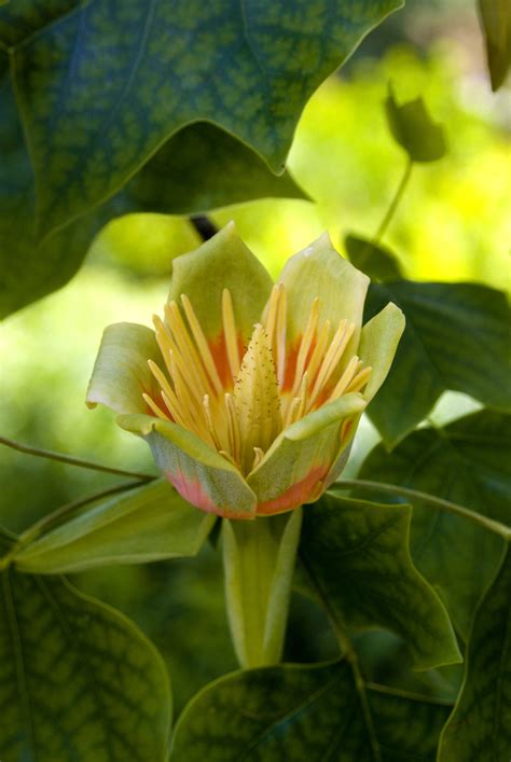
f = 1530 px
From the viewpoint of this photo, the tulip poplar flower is 32.5 cm away.
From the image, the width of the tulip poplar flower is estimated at 5.9 cm.
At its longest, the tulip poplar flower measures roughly 9.3 cm.
